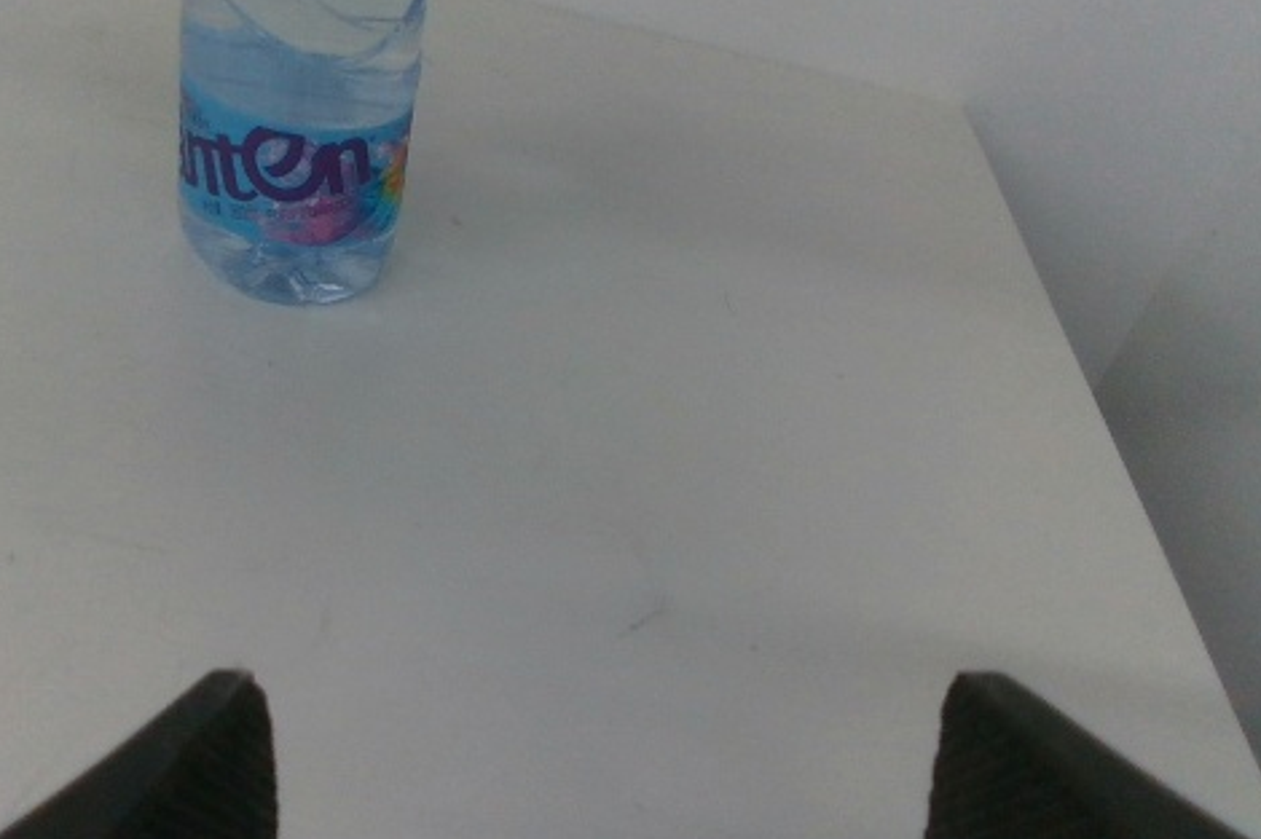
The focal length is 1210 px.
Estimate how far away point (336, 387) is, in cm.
34.7
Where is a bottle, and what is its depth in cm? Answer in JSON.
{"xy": [304, 132], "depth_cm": 33.7}
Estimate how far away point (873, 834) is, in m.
0.275
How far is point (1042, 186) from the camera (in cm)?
63.4
